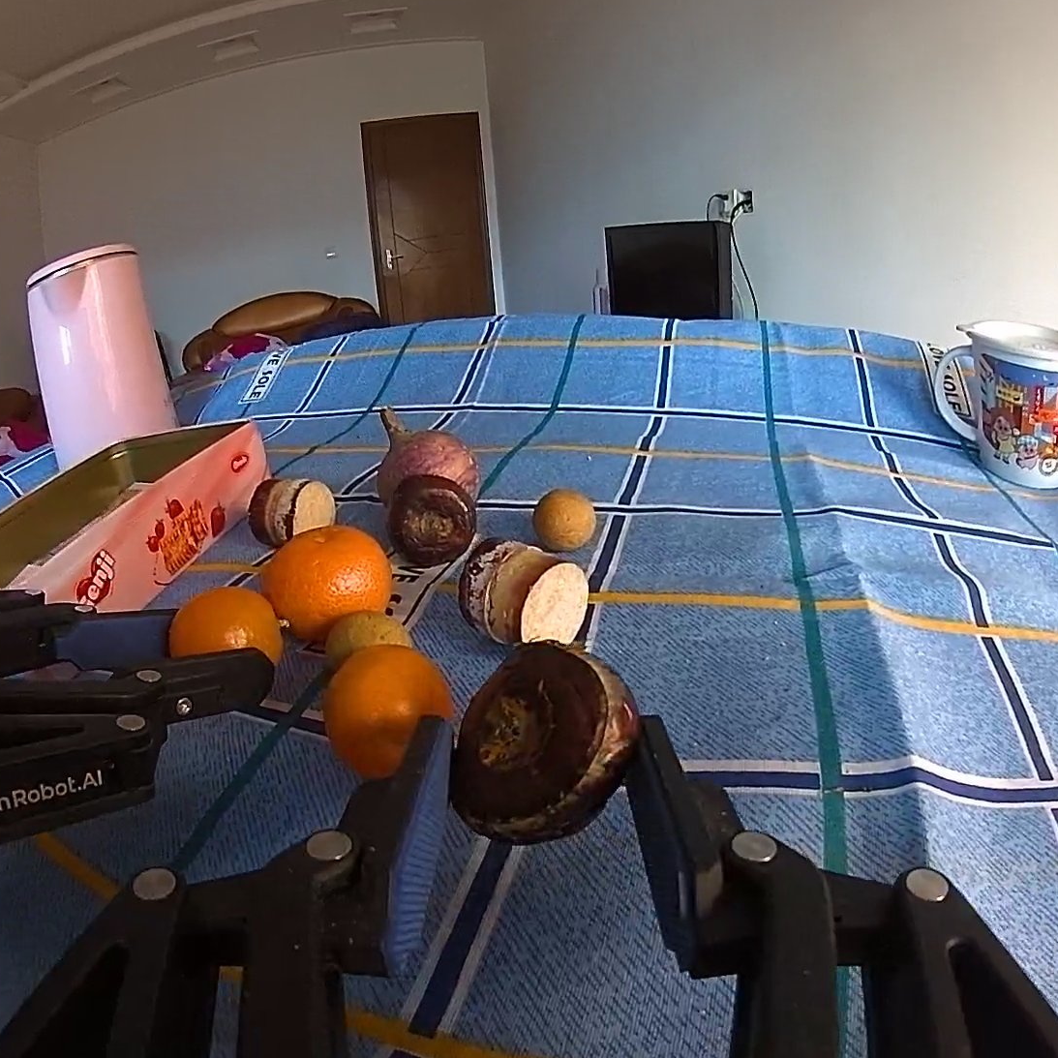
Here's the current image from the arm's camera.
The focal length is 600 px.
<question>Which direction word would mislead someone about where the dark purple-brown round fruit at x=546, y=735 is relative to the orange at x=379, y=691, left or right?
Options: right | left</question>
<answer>left</answer>
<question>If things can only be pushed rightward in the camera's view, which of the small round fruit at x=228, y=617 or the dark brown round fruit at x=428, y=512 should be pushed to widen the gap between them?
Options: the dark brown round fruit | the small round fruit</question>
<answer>the dark brown round fruit</answer>
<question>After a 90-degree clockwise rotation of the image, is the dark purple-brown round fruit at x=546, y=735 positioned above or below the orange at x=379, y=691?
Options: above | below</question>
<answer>below</answer>
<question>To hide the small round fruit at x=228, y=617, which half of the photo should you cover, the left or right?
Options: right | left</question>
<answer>left</answer>
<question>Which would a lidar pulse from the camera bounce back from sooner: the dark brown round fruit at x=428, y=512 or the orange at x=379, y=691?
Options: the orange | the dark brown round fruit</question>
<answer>the orange</answer>
